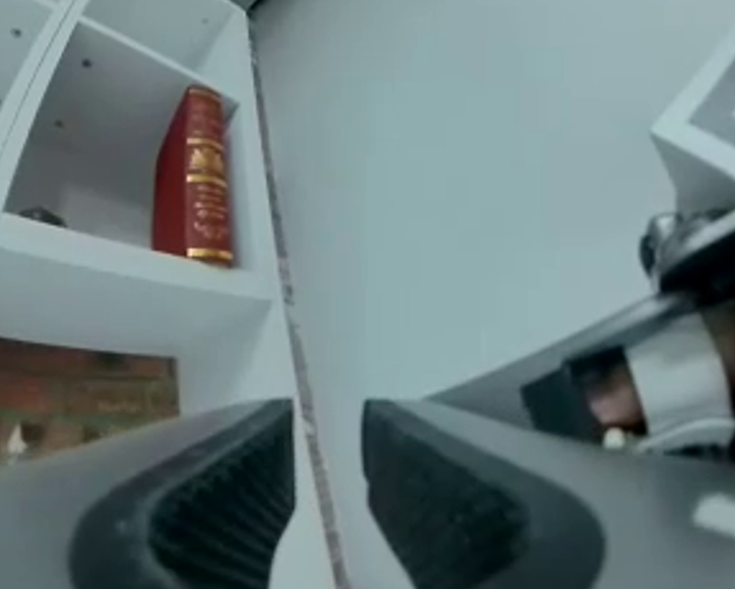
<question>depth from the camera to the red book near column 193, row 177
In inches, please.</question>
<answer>about 15.2 inches</answer>
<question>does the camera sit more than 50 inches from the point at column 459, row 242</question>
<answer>no</answer>
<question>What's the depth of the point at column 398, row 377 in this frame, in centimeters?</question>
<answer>about 69.3 centimeters</answer>
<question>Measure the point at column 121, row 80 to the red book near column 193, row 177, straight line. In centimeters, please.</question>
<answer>about 20.8 centimeters</answer>
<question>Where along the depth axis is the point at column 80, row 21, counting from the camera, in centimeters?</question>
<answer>about 30.8 centimeters</answer>
